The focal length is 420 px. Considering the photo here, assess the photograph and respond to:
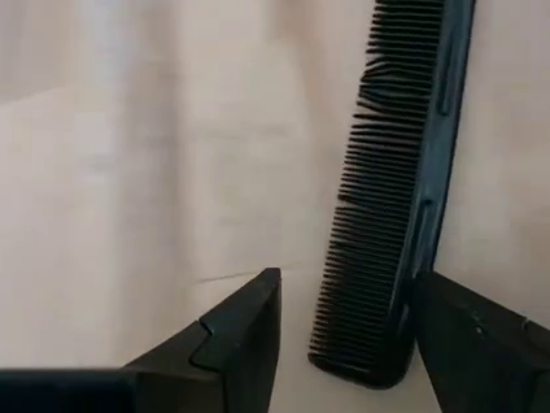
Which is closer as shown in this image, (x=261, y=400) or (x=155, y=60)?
(x=261, y=400)

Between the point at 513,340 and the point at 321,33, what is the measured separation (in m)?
0.129

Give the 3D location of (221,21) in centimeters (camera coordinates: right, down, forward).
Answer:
(-2.2, -7.7, 17.3)

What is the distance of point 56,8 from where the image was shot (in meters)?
0.212

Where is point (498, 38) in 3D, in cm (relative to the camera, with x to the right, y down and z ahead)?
(7.4, -5.5, 13.1)

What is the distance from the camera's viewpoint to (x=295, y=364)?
14.0 cm

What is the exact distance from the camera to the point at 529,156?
122 millimetres

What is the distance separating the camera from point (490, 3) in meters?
0.133

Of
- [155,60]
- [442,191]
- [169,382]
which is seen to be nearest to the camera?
[169,382]

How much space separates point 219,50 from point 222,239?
0.256 ft

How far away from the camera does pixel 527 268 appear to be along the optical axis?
11.8 cm

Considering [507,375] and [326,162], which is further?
[326,162]

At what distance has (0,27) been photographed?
8.91 inches

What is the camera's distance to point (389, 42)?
0.140m

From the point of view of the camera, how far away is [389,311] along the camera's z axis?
0.415ft

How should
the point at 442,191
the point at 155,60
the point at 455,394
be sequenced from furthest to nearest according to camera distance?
the point at 155,60 > the point at 442,191 > the point at 455,394

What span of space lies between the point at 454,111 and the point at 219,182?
0.088 metres

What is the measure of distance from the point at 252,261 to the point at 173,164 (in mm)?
54

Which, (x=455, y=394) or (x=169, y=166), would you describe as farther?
(x=169, y=166)

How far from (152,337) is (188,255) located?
0.035 metres

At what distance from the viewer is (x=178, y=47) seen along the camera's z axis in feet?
0.587

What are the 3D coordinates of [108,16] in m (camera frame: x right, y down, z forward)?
(-0.078, -0.089, 0.198)

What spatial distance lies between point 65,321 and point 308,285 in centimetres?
11.1
